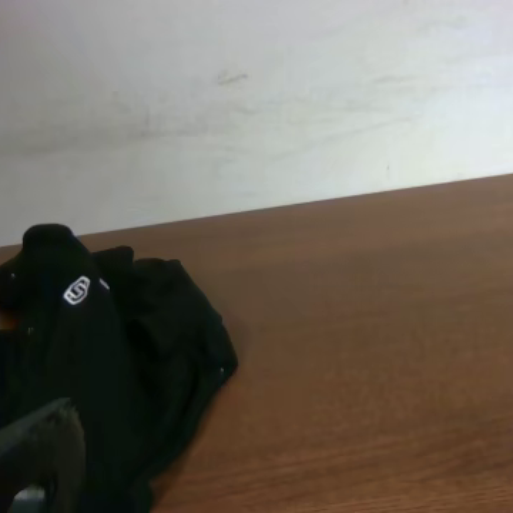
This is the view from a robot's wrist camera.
1. Test item: indicate whether the black fabric near (127,351) is located left or right of the gripper.
A) left
B) right
A
2. Along the approach direction, how far is the black fabric near (127,351) past the fingertips?
A) 0.088 m
B) 0.194 m
B
